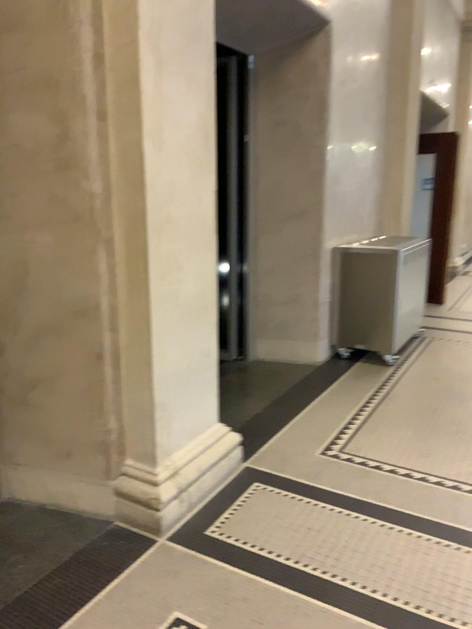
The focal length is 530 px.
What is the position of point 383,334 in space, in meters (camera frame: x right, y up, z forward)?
(1.28, -0.23, 4.52)

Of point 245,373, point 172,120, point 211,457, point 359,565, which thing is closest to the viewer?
point 359,565

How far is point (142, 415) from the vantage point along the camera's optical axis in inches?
92.1

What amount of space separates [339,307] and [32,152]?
313cm

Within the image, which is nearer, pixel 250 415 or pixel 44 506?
pixel 44 506

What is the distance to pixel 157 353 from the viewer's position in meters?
2.32

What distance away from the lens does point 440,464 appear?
2904mm

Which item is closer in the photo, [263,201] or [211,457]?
[211,457]

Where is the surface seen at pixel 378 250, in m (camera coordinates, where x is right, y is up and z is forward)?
(1.21, 0.48, 4.44)

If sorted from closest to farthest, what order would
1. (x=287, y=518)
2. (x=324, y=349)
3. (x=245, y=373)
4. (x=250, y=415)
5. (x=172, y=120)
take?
(x=172, y=120) < (x=287, y=518) < (x=250, y=415) < (x=245, y=373) < (x=324, y=349)

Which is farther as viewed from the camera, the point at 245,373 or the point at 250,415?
the point at 245,373

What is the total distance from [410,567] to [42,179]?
7.12 ft

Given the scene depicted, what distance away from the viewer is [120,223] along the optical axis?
2.19m

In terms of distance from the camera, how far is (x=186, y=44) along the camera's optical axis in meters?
2.28

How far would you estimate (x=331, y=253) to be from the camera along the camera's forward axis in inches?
181

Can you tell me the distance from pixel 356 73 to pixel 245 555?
4.10 meters

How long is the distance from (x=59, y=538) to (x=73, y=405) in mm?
573

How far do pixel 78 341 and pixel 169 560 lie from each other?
986 millimetres

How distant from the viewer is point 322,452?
120 inches

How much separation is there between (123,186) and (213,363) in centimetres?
108

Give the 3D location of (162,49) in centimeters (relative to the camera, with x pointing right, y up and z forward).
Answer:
(-30, 106, 215)

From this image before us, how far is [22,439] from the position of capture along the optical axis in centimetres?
248

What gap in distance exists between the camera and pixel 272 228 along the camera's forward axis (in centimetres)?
444
